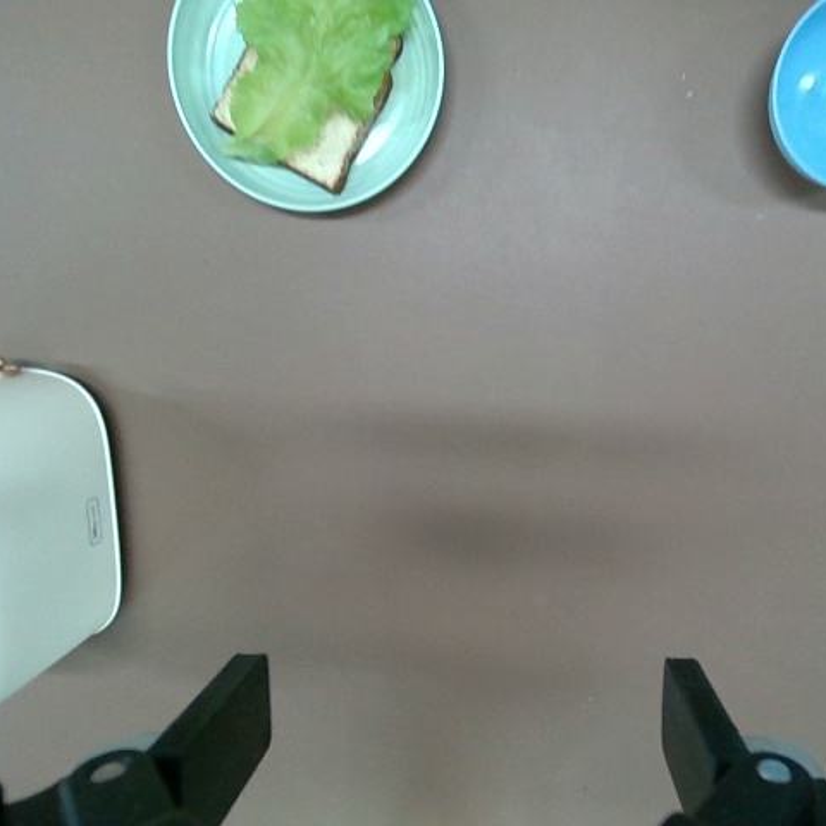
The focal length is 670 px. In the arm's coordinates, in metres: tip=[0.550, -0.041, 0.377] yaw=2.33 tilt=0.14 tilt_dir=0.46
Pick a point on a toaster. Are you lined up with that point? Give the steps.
Toaster: pixel (36, 525)
Going straight down, the gripper lands at: (517, 393)
Error right in the image ≈ -0.332 m
Error up in the image ≈ -0.068 m
Image right, in the arm's axes = (cos(yaw), sin(yaw)) = (cos(2.33), sin(2.33)) = (-0.688, 0.725)
Image up, in the arm's axes = (-sin(yaw), cos(yaw)) = (-0.725, -0.688)
Move = error right × image right + error up × image up = -0.332 × (-0.688, 0.725) + (-0.068) × (-0.725, -0.688) = (0.278, -0.194) m
Target = tip + move = (0.550, -0.041) + (0.278, -0.194) = (0.828, -0.235) m
Distance to move = √(0.278² + (-0.194)²) = 0.339 m
Lined up (within 0.02 m)? 0.339 ≥ 0.02, so no
